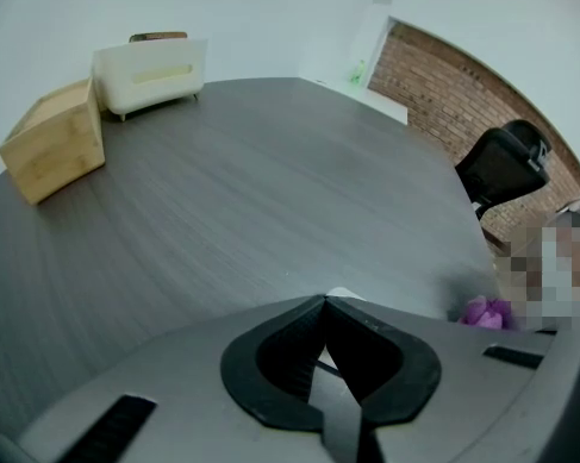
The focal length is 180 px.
Operator: Estimate the distance between the camera and the spot at pixel column 223, row 186.
(A) 9.3 centimeters (B) 18.8 centimeters (C) 38.0 centimeters (D) 4.6 centimeters
Robot: B
Operator: what is distance between the spot at pixel column 424, row 261 and the spot at pixel column 338, row 267
(A) 6.1 centimeters (B) 11.2 centimeters (C) 20.7 centimeters (D) 3.3 centimeters
Robot: B
Operator: Which sits in front relative to the camera, the spot at pixel column 220, row 135 or the spot at pixel column 424, row 261?
(A) the spot at pixel column 424, row 261 (B) the spot at pixel column 220, row 135
Robot: A
Operator: How much distance separates the camera from the spot at pixel column 356, row 99?
(A) 65.9 centimeters (B) 574.5 centimeters (C) 279.2 centimeters (D) 135.6 centimeters
Robot: A
Operator: How far does the spot at pixel column 349, row 211 lie from the point of view of this shot?
(A) 4.4 centimeters (B) 42.2 centimeters (C) 19.9 centimeters (D) 9.4 centimeters
Robot: C
